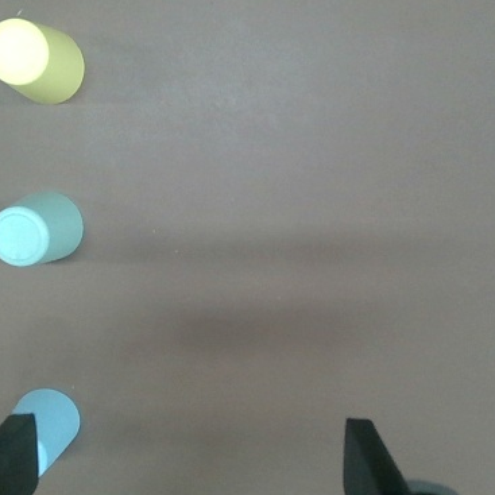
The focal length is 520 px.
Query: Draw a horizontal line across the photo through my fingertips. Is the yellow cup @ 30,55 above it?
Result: Yes.
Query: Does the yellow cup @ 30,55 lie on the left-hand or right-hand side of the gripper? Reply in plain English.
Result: The yellow cup @ 30,55 is positioned to the gripper's left.
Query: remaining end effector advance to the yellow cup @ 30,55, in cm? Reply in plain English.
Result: The approach-axis offset between the TCP and the yellow cup @ 30,55 is 31.5 cm.
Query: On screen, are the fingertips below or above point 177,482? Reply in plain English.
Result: In the image, the fingertips are above point 177,482.
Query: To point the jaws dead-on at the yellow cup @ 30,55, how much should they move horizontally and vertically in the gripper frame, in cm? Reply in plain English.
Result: To line the gripper up with the yellow cup @ 30,55 in its own frame, it should move 16.1 cm to the left and 18.5 cm up.
